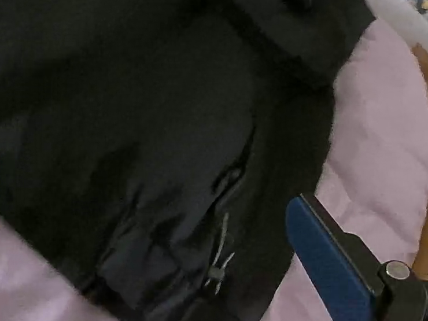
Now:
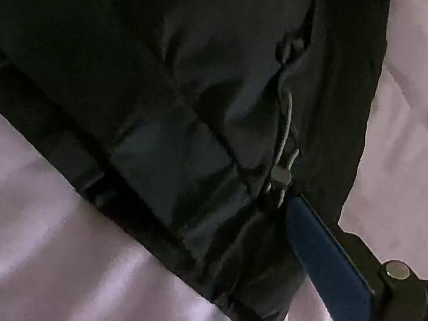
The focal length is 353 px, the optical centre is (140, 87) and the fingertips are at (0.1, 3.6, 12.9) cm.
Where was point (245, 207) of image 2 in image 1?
[189, 296]
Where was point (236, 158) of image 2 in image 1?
[181, 265]
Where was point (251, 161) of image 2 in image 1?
[192, 267]
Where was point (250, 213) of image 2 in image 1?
[193, 300]
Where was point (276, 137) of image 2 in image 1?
[212, 249]
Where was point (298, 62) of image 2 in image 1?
[235, 187]
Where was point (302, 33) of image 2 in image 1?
[239, 163]
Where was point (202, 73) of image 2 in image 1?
[155, 214]
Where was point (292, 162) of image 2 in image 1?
[226, 263]
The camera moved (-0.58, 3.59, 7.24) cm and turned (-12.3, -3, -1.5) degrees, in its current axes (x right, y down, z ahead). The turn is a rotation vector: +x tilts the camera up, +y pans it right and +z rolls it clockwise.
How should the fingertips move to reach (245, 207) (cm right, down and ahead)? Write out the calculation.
Match in image 1: (189, 296)
Lens distortion: significant, but it mostly cancels in the depth
With the camera's turn undone = (189, 296) rotated by (12.3, 3, 1.5) degrees = (198, 206)
Parallax in x = 198 - 245 = -47 px
Pixels from centre = 198 - 140 = 58 px
Depth = (focal length × move right - pixels from centre × move ahead) / parallax = (353 × (-0.58) - 58 × 7.24) / (-47) = (-204.74 - 419.92) / (-47) = -624.66 / (-47) = 13.3 cm
Right of the camera ≈ 4.3 cm
Down from the camera ≈ 4.9 cm
Offset = (right, down, depth) - fingertips = (4.3, 4.9, 13.3) - (0.1, 3.6, 12.9) = (4.2, 1.3, 0.4) cm
Would closing now pinch that exact spot? maybe
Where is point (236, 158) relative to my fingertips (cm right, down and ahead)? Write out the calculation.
Match in image 1: (181, 265)
Lens distortion: significant, but it mostly cancels in the depth
With the camera's turn undone = (181, 265) rotated by (12.3, 3, 1.5) degrees = (193, 180)
Parallax in x = 193 - 236 = -43 px
Pixels from centre = 193 - 140 = 53 px
Depth = (focal length × move right - pixels from centre × move ahead) / parallax = (353 × (-0.58) - 53 × 7.24) / (-43) = (-204.74 - 383.72) / (-43) = -588.46 / (-43) = 13.7 cm
Right of the camera ≈ 3.9 cm
Down from the camera ≈ 2.9 cm
Offset = (right, down, depth) - fingertips = (3.9, 2.9, 13.7) - (0.1, 3.6, 12.9) = (3.8, -0.7, 0.8) cm
Would closing now pinch that exact spot? maybe
